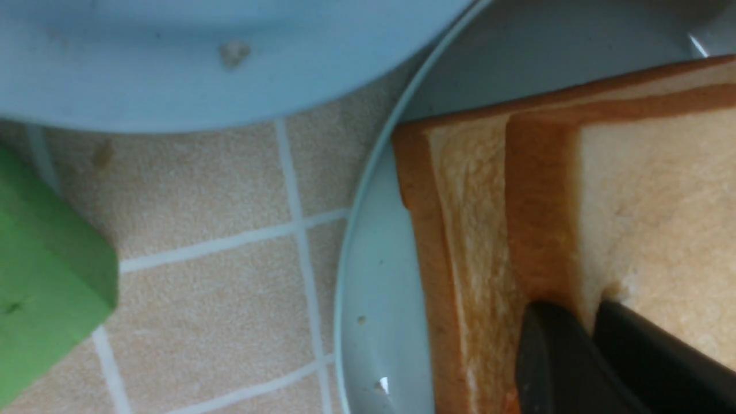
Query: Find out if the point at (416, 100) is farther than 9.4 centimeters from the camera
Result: Yes.
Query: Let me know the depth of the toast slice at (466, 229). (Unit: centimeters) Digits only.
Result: 12.2
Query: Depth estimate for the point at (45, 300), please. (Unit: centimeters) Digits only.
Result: 7.9
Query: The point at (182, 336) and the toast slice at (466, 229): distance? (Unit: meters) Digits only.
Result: 0.073
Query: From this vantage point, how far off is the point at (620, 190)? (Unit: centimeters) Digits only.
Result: 10.6
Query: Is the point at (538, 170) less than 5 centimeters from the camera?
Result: No.
